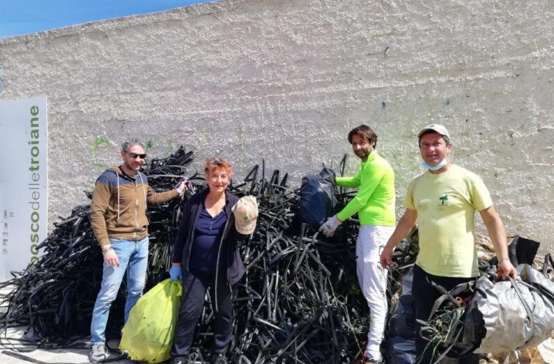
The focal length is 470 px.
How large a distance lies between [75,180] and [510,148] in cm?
564

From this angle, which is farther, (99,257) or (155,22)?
(155,22)

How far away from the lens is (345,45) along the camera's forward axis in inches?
211

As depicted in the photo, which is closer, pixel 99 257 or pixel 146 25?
pixel 99 257

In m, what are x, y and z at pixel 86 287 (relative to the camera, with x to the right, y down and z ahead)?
(-2.01, 1.12, 4.91)

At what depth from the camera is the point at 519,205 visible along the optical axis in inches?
184

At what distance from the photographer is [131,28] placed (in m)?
6.43

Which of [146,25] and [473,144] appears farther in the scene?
[146,25]

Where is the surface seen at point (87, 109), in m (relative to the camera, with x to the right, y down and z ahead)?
(-2.72, -1.04, 6.68)

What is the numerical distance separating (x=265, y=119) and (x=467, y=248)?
10.5ft

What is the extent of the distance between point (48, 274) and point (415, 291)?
3.93 m

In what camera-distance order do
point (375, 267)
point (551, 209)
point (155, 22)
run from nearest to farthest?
point (375, 267)
point (551, 209)
point (155, 22)

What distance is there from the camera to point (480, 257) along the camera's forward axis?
14.0 ft

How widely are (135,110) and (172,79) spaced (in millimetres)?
705

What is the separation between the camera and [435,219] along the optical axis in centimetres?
313

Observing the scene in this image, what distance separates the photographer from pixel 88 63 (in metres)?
6.68

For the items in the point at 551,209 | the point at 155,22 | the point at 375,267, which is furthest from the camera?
the point at 155,22

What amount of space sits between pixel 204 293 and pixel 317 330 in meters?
1.04

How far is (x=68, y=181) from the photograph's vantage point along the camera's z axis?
677cm

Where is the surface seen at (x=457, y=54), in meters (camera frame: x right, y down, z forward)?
(1.88, -1.33, 4.89)

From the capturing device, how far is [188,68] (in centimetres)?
613

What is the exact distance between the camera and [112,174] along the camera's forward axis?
436cm

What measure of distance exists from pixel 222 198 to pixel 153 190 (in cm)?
169
